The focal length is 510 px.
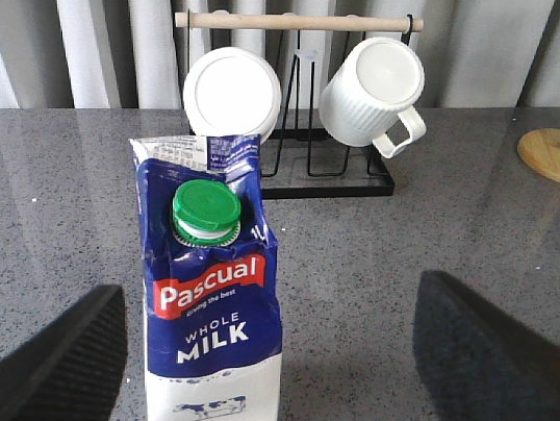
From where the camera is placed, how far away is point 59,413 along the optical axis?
0.080m

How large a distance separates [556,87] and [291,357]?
0.609 meters

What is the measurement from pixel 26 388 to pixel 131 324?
13.92 inches

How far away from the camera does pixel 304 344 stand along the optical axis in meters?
0.407

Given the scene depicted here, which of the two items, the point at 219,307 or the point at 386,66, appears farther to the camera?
the point at 386,66

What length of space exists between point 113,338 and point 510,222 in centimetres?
52.4

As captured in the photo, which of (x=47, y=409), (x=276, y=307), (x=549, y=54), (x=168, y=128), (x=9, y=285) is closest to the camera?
(x=47, y=409)

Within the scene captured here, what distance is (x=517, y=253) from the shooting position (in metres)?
0.508

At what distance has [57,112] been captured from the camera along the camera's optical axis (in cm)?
66.4

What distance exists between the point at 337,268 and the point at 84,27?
415 millimetres

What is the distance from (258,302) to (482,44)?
60.1 cm

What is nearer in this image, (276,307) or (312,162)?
(276,307)

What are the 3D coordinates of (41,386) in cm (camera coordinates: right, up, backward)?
(-3.4, -2.5, -7.5)

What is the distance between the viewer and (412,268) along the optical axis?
1.579 ft

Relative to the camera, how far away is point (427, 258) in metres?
0.493

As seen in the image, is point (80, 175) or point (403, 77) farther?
point (80, 175)

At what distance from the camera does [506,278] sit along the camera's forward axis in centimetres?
48.0

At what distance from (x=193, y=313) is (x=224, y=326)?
2.2 cm

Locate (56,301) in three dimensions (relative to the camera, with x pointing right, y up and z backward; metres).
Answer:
(-0.182, -0.074, -0.425)

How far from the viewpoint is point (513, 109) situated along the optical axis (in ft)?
2.471

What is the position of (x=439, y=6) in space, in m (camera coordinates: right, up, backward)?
(0.218, 0.277, -0.683)

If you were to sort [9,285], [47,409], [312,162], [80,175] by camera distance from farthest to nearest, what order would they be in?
[312,162]
[80,175]
[9,285]
[47,409]

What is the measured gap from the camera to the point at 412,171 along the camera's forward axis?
610 millimetres
